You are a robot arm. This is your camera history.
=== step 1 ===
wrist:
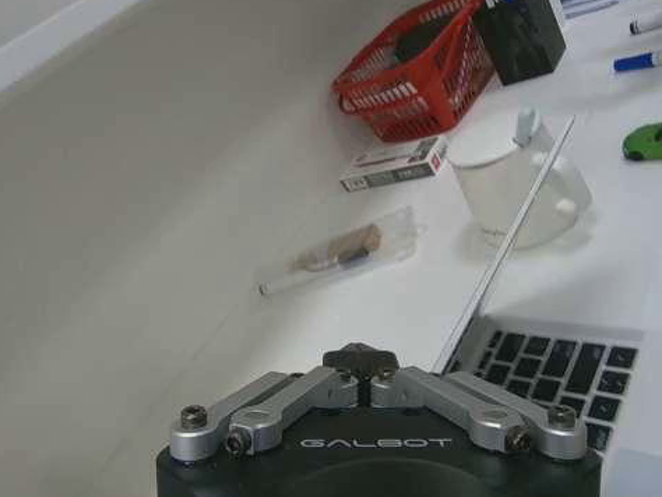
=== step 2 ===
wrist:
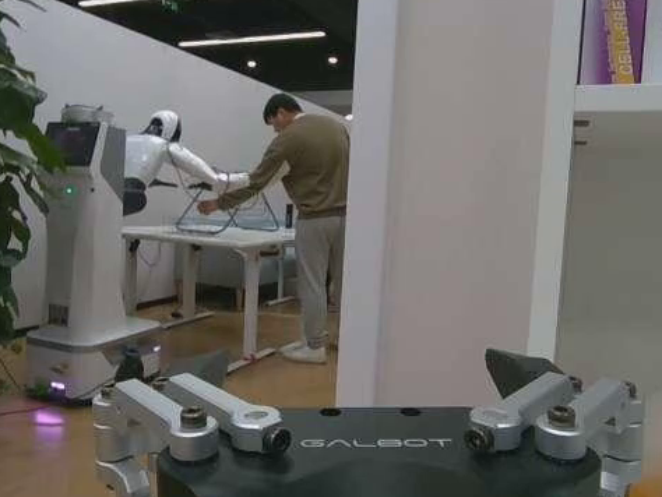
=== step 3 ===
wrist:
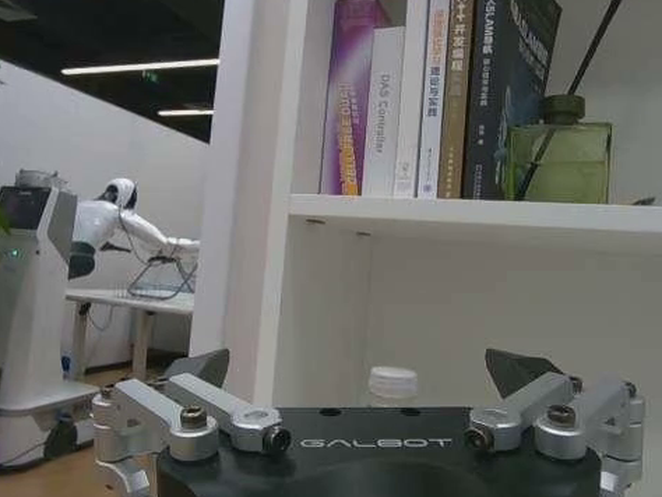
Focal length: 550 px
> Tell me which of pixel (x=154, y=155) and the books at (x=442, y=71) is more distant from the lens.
pixel (x=154, y=155)
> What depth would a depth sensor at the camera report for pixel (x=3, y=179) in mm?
roughly 3551 millimetres
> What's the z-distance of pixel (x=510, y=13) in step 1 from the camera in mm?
roughly 675 millimetres
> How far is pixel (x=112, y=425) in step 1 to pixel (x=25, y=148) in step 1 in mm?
roughly 274 millimetres
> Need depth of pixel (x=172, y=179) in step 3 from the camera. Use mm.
roughly 4934 millimetres
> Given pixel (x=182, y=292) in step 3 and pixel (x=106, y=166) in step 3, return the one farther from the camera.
pixel (x=106, y=166) in step 3
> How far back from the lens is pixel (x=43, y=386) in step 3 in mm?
roughly 2529 millimetres
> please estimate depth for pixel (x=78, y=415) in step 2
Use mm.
roughly 2351 millimetres
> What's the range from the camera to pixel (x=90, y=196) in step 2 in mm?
roughly 2355 millimetres
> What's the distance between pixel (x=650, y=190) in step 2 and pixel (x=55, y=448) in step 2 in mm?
roughly 2176 millimetres
